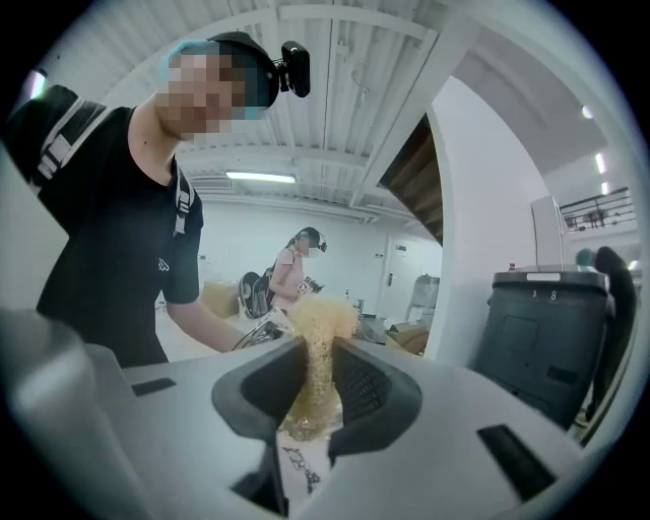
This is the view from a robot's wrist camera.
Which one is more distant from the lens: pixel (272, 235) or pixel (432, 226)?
Pixel (272, 235)

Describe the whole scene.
A pale yellowish, mesh-like object sits between the dark jaws of a gripper in a white-walled room. A person in a black T-shirt and cap stands close by on the left, and another person in a pink top and cap is further back. A large dark bin stands on the right.

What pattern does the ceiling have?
Parallel ridges

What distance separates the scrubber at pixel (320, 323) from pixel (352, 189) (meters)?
3.09 m

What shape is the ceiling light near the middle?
It is a long, thin rectangle.

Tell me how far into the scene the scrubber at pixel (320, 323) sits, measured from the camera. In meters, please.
0.10 m

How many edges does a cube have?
Twelve edges

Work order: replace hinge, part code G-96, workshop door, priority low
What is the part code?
The part code is G-96.

